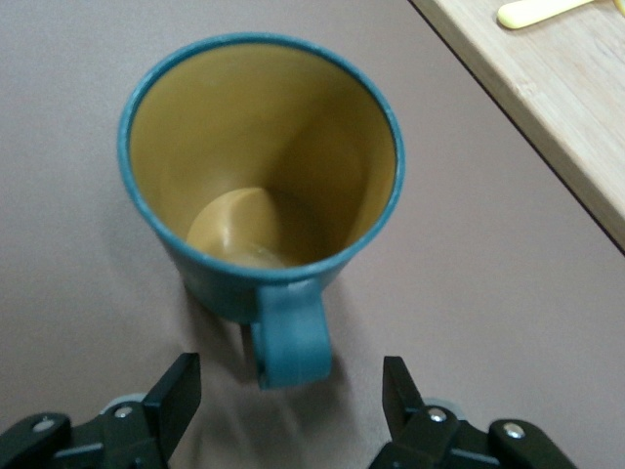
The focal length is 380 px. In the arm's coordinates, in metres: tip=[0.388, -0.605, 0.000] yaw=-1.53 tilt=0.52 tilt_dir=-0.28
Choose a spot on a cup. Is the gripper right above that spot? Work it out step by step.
Cup: pixel (261, 147)
Going straight down, the gripper lands at: (291, 381)
Gap right in the picture: about -0.019 m
Gap up in the picture: about 0.102 m
Picture right, in the arm's axes = (cos(yaw), sin(yaw)) = (cos(-1.53), sin(-1.53)) = (0.041, -0.999)
Picture up, in the arm's axes = (-sin(yaw), cos(yaw)) = (0.999, 0.041)
Move = gap right * picture right + gap up * picture up = -0.019 * (0.041, -0.999) + 0.102 * (0.999, 0.041) = (0.101, 0.023) m
New position = tip + move = (0.388, -0.605) + (0.101, 0.023) = (0.489, -0.582) m
Length of the move = sqrt(0.101^2 + 0.023^2) = 0.104 m
Lined up (within 0.02 m)? 0.104 >= 0.02, so no
